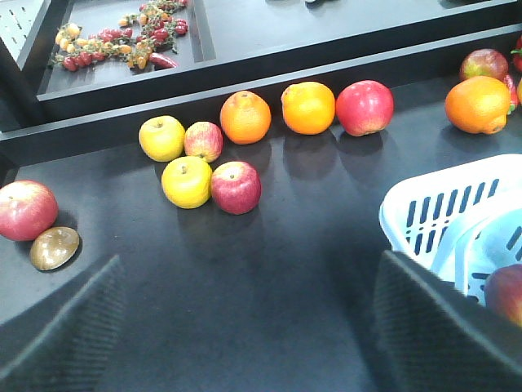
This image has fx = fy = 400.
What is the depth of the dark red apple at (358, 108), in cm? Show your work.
Physical span ≈ 9.3 cm
Opposite edges: (336, 114), (393, 100)
Span in pixels = √((393 - 336)² + (114 - 100)²) = 59 px
Distance from the camera = focal length × physical span / span in pixels = 400 × 9.3 / 59 = 63.1 cm
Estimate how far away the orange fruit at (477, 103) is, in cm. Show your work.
Physical span ≈ 8.9 cm
Opposite edges: (477, 76), (477, 132)
Span in pixels = 132 - 76 = 56 px
Distance from the camera = focal length × physical span / span in pixels = 400 × 8.9 / 56 = 63.6 cm
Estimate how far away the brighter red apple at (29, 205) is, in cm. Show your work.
Physical span ≈ 9.1 cm
Opposite edges: (29, 180), (29, 240)
Span in pixels = 240 - 180 = 60 px
Distance from the camera = focal length × physical span / span in pixels = 400 × 9.1 / 60 = 60.7 cm
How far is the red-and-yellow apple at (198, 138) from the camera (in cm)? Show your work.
Physical span ≈ 6.5 cm
Opposite edges: (185, 134), (222, 146)
Span in pixels = √((222 - 185)² + (146 - 134)²) = 39 px
Distance from the camera = focal length × physical span / span in pixels = 400 × 6.5 / 39 = 66.7 cm
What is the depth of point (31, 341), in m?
0.077
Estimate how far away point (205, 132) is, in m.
0.681
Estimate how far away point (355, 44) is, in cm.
83.3
